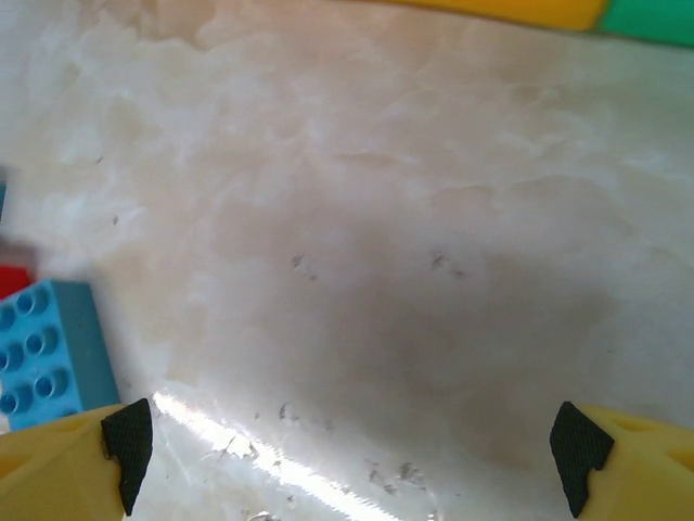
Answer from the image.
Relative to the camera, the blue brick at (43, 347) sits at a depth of 15.2 centimeters.
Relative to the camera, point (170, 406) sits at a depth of 16.3 centimeters.
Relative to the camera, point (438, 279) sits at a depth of 14.9 centimeters.
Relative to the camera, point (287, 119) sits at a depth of 17.0 centimeters.
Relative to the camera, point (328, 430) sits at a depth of 14.9 centimeters.
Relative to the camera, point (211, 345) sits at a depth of 16.3 centimeters.
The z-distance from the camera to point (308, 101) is 16.9 centimeters.
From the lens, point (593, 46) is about 14.9 centimeters away.
